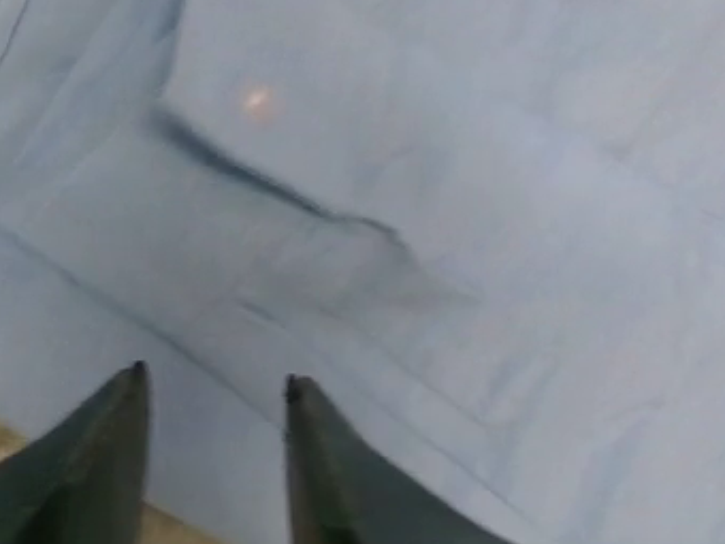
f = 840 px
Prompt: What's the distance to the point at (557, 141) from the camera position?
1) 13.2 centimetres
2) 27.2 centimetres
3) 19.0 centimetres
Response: 2) 27.2 centimetres

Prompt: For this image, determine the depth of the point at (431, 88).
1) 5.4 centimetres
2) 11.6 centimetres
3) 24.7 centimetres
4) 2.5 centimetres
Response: 3) 24.7 centimetres

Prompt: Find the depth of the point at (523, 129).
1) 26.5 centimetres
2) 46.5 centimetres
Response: 1) 26.5 centimetres

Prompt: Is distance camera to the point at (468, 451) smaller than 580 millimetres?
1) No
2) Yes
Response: 2) Yes

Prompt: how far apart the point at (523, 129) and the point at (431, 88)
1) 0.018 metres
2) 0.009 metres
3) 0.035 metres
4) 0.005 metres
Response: 3) 0.035 metres

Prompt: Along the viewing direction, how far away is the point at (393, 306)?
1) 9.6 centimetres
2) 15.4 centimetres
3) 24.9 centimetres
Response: 3) 24.9 centimetres

